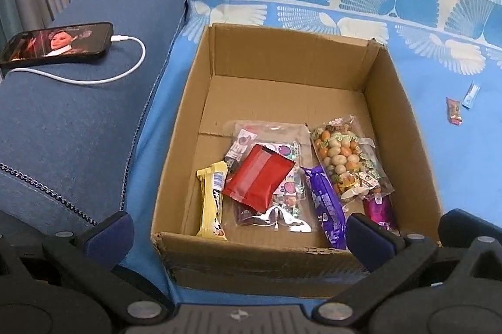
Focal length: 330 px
> Does the red packet measure more than 4 centimeters in width?
A) No B) Yes
B)
> The pink tube is the destination. Which way should the red packet be pushed: left or right?
A) right B) left
A)
> Tell me whether the open cardboard box located at [413, 124] needs to go down or up in the image to reach the pink tube.
A) up B) down
B)
> Going by the photo, to move the red packet to where the phone is, would you go right or left?
A) right B) left
B)
> I need the purple bar located at [326, 207] at the phone. Do I move it left or right in the picture?
A) right B) left
B)
